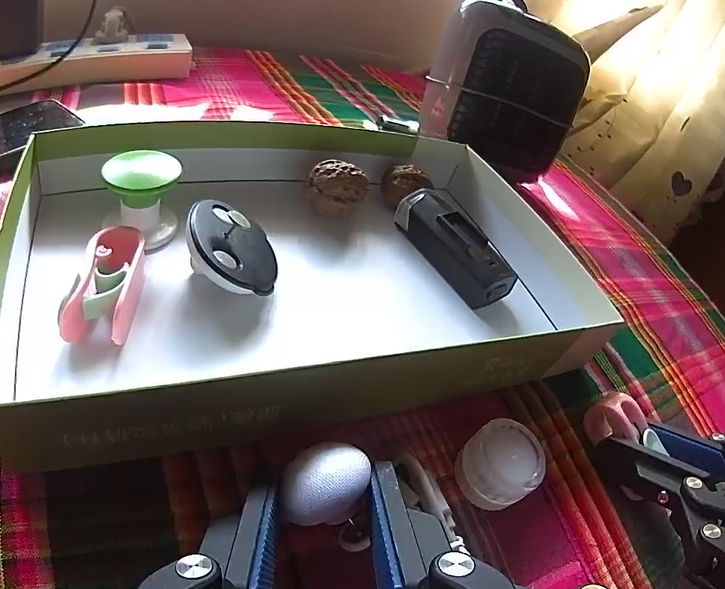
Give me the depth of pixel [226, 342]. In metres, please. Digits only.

0.155

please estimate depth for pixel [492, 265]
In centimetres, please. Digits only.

20.9

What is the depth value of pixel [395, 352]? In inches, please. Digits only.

4.9

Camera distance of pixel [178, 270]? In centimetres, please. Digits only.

17.3

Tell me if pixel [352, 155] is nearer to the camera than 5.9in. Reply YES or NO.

NO

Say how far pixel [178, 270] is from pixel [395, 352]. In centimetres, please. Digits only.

9.8

